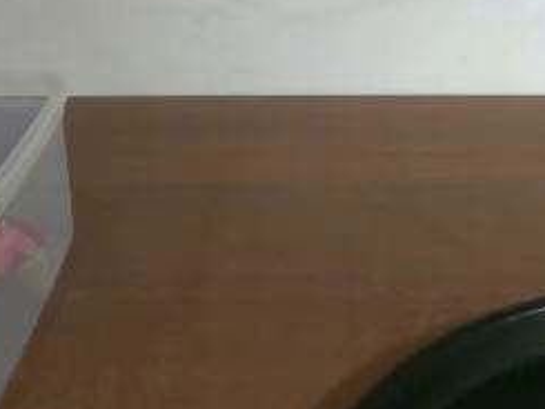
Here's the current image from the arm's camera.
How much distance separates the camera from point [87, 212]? Approximately 470 mm.
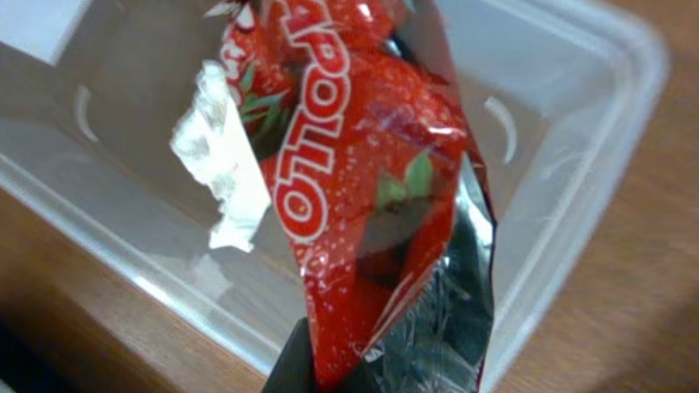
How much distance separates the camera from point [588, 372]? Approximately 260 mm.
